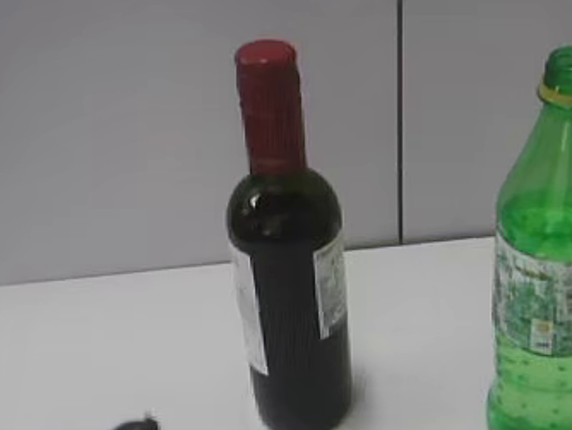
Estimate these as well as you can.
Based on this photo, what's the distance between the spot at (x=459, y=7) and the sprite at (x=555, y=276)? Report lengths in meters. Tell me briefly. Close to 0.243 metres.
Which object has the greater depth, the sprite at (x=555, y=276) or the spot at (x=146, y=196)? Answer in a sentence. The spot at (x=146, y=196) is more distant.
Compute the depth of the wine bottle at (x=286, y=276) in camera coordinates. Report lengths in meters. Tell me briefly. Maybe 0.417 metres.
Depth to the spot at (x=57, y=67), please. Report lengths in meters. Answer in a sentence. The camera is 0.548 metres from the spot at (x=57, y=67).
